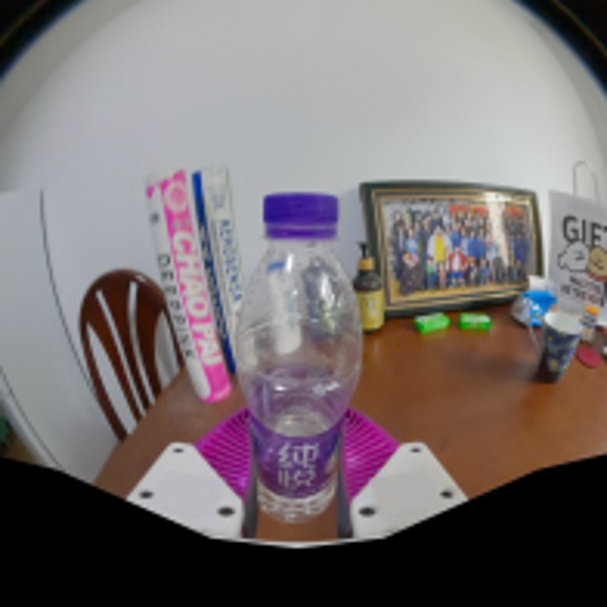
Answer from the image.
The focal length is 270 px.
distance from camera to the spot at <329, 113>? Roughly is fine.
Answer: 0.58 metres
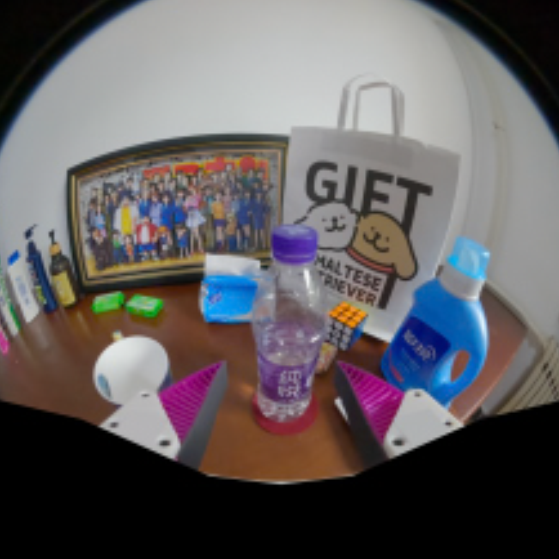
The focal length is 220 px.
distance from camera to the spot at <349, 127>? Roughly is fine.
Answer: 0.52 metres
